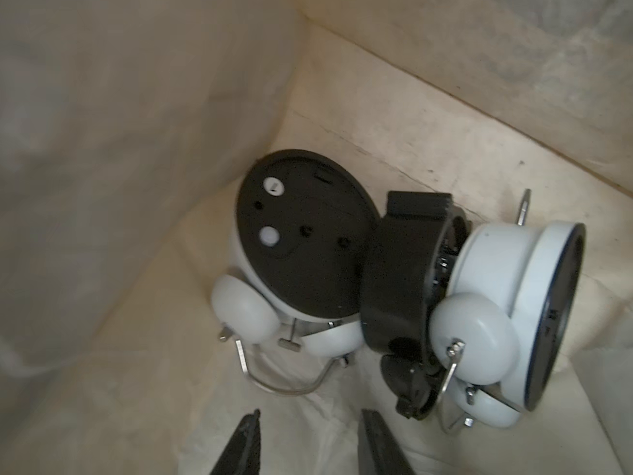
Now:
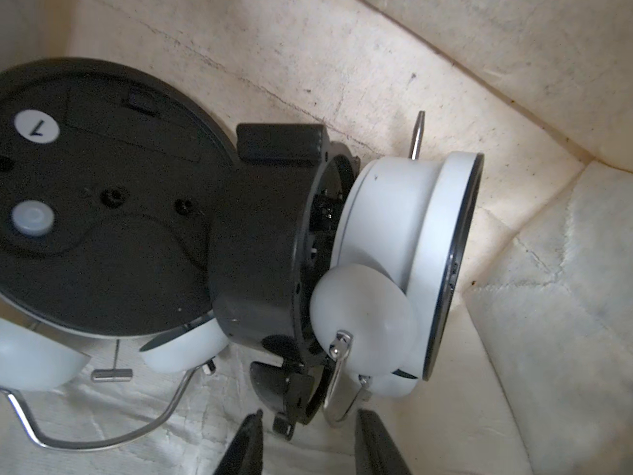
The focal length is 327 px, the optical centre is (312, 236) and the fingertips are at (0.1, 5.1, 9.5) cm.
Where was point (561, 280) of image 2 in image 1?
out of view
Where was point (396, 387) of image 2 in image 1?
[499, 416]
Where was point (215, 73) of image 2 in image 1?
[363, 157]
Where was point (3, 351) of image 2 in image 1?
[245, 308]
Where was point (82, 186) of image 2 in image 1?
[292, 222]
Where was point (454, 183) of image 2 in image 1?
[553, 243]
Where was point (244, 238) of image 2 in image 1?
[388, 265]
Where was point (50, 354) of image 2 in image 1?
[267, 316]
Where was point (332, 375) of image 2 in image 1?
[443, 377]
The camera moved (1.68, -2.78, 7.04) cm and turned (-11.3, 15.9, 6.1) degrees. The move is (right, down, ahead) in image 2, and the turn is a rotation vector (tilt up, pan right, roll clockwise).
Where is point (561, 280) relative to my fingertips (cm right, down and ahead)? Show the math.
Same point in image 1: out of view, so can't triangulate
Depth ≈ 18.6 cm
Right of the camera ≈ 14.2 cm
Down from the camera ≈ 2.3 cm
From the fingertips = (right, down, depth) - fingertips = (14.2, 2.3, 18.6) - (0.1, 5.1, 9.5) = (14.1, -2.8, 9.1) cm
Between the fingers? no
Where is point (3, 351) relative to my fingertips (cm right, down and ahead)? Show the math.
Same point in image 1: (245, 308)
Lens distortion: small
Without the rotation = (245, 308) rotated by (11.3, -15.9, -6.1) degrees = (151, 258)
Shift in x = 151 - 3 = 148 px
Pixels from centre = 151 - 312 = -161 px
Depth = (focal length × move right - pixels from centre × move ahead) / shift = (327 × 1.68 - (-161) × 7.04) / 148 = (549.36 - (-1133.44)) / 148 = 1682.8 / 148 = 11.4 cm
Right of the camera ≈ -10.8 cm
Down from the camera ≈ 3.7 cm
From the fingertips = (right, down, depth) - fingertips = (-10.8, 3.7, 11.4) - (0.1, 5.1, 9.5) = (-10.9, -1.4, 1.9) cm
Between the fingers? no
